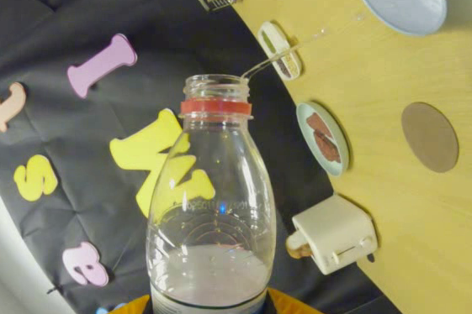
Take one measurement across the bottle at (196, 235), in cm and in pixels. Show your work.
Actual size ≈ 5.1 cm
Endpoints: (147, 232), (274, 241)
Size in pixels = √((274 − 147)² + (241 − 232)²) = 127 px
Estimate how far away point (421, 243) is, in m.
0.35
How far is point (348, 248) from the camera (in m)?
0.54
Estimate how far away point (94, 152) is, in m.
1.03
